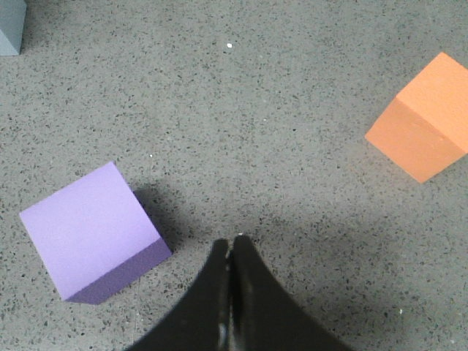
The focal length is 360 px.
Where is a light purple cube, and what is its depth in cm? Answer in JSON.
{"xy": [96, 240], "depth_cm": 20.9}
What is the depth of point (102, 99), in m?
0.313
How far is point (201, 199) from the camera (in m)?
0.283
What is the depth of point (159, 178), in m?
0.288
